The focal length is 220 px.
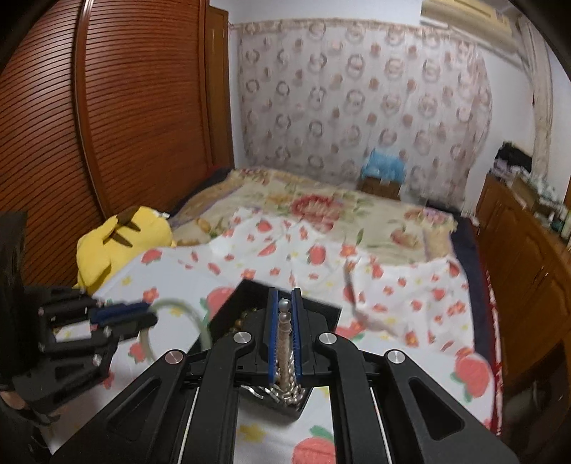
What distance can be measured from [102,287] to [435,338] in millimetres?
799

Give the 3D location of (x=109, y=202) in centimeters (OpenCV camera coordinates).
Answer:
(-71.9, -15.7, 67.9)

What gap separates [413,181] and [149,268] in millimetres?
1985

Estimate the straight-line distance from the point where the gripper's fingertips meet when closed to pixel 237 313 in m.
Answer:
0.16

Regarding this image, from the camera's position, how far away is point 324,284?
66.3 cm

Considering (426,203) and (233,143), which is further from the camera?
(233,143)

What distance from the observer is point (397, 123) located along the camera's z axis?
1.46 meters

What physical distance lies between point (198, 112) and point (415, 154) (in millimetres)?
1672

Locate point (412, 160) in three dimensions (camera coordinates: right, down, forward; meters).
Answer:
(1.092, -0.689, 1.568)

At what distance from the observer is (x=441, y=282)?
61.8 cm

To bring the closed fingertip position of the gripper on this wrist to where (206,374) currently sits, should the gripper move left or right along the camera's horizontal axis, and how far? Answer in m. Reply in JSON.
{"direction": "left", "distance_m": 0.026}

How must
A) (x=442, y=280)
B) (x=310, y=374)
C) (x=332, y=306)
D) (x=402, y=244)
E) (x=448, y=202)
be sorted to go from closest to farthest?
1. (x=310, y=374)
2. (x=332, y=306)
3. (x=442, y=280)
4. (x=402, y=244)
5. (x=448, y=202)

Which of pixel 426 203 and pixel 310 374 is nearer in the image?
pixel 310 374

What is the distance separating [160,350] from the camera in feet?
0.79

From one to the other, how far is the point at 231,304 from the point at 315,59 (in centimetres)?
198.9

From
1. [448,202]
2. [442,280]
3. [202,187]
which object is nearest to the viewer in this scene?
[442,280]

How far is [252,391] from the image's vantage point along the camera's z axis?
0.541 ft

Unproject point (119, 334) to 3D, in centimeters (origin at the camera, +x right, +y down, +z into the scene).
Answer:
(-12.4, 7.0, 11.9)

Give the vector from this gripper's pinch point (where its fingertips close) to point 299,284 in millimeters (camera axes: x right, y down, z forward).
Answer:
(44, 99, 543)

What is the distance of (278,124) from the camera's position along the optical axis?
1.87 m

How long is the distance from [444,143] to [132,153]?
2107 mm

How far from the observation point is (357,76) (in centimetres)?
135.7

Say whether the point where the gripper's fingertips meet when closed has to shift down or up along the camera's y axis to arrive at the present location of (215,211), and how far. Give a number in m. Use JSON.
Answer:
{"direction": "up", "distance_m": 0.174}

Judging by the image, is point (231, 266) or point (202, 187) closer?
point (231, 266)

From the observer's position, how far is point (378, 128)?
1.56m

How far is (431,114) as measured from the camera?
125.9cm

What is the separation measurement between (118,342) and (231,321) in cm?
15.7
